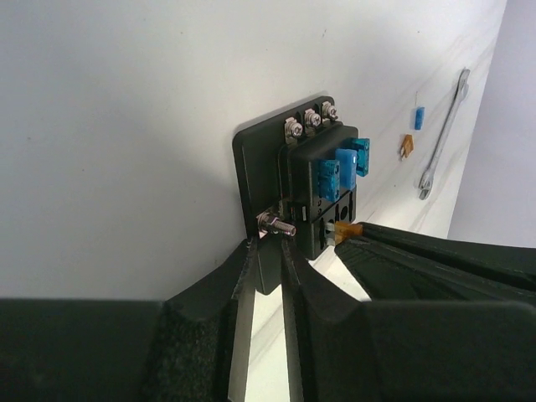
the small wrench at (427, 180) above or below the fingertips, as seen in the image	above
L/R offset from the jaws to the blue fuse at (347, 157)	right: 40 mm
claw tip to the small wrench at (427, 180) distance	289 mm
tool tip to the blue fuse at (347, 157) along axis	20 mm
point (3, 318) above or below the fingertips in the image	below
